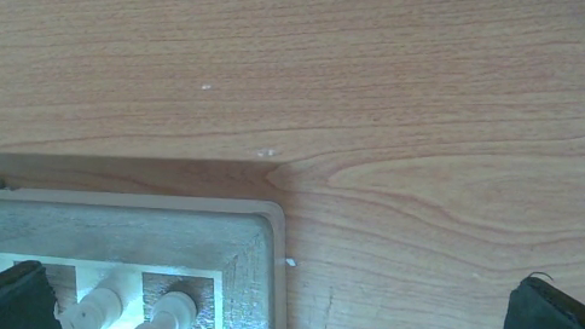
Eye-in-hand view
How far left/right, up/down and in/out from the fingertips is the lightly sheened wood-grain board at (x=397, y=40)? Use a full sentence.
To land the fingertips on the lightly sheened wood-grain board, translate the gripper 43 mm to the right, 23 mm up and 111 mm forward.
